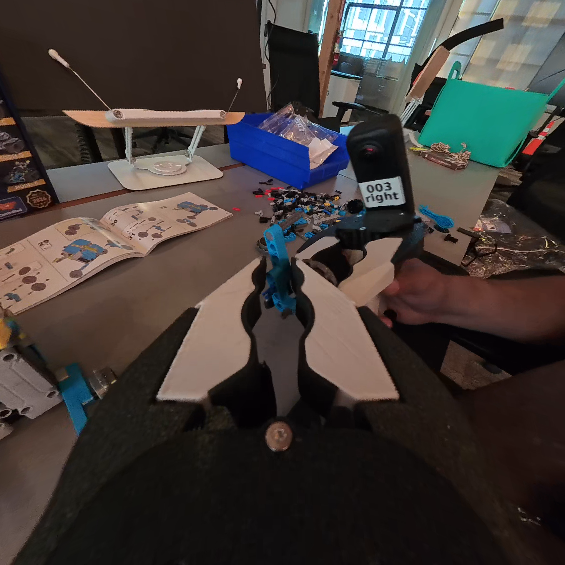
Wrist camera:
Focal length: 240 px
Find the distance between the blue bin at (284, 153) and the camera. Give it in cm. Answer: 57.0 cm
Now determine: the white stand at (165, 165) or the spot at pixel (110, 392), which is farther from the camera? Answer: The white stand at (165, 165)
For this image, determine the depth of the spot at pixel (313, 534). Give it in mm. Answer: 39 mm
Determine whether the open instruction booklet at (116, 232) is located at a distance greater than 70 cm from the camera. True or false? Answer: False
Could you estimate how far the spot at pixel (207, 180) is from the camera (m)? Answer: 0.570 m
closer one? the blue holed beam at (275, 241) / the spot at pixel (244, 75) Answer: The blue holed beam at (275, 241)
